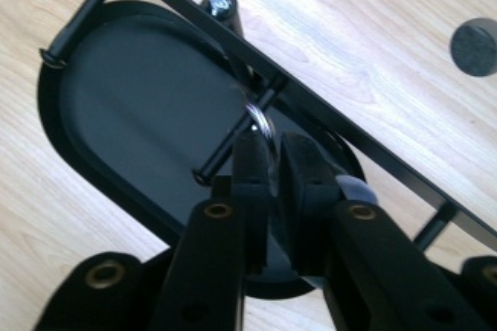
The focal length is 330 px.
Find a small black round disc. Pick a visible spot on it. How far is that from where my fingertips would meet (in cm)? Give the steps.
Where the fingertips would meet: at (269, 167), depth ≈ 11.2 cm
Small black round disc: at (480, 48), depth ≈ 27.9 cm
Forward = object depth - fingertip depth = 27.9 - 11.2 = 16.7 cm
Right of the fingertips ≈ 19.3 cm
Down from the fingertips ≈ -9.1 cm
Straight-line distance = sqrt(forward^2 + right^2 + down^2) = sqrt(16.7^2 + 19.3^2 + (-9.1)^2) = 27.1 cm
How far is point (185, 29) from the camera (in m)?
0.291
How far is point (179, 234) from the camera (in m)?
0.293
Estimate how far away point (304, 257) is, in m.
0.080
